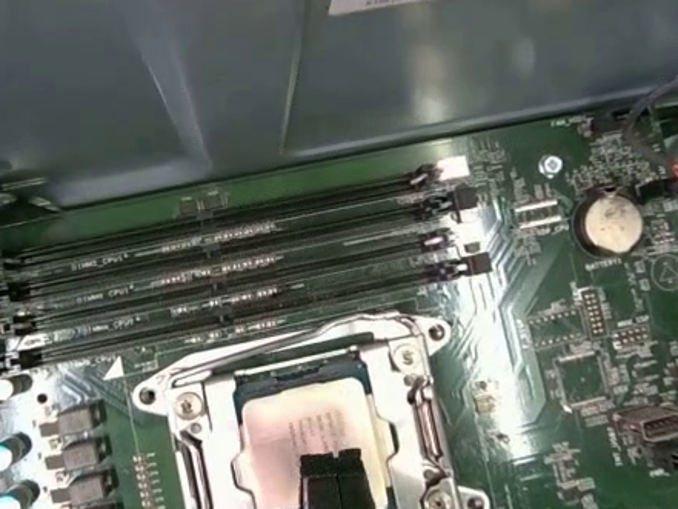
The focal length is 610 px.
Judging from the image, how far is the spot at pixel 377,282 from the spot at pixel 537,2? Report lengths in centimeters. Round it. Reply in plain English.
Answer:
Straight-line distance, the spot at pixel 377,282 to the spot at pixel 537,2: 10 centimeters.
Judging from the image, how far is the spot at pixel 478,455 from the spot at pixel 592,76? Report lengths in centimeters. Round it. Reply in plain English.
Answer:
Straight-line distance, the spot at pixel 478,455 to the spot at pixel 592,76: 12 centimeters.
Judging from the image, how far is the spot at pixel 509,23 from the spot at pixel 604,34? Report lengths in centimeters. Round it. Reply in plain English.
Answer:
Straight-line distance, the spot at pixel 509,23 to the spot at pixel 604,34: 4 centimeters.
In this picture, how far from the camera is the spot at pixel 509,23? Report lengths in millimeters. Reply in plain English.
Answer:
Along the camera's viewing axis, the spot at pixel 509,23 is 125 millimeters out.
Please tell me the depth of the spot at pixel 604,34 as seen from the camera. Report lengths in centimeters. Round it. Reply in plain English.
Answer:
The camera sees the spot at pixel 604,34 at a depth of 15 centimeters.
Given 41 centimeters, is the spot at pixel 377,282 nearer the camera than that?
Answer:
yep
